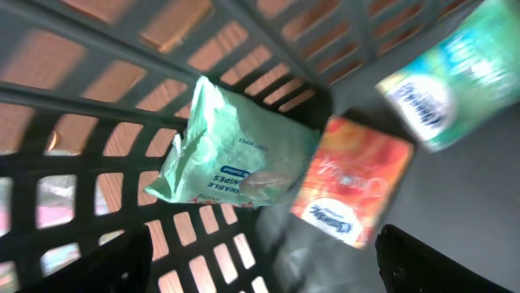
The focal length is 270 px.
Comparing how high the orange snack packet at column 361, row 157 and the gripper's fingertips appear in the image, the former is higher.
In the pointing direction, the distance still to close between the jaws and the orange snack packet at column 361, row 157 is 7 centimeters.
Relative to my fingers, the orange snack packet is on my right.
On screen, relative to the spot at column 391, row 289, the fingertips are higher.
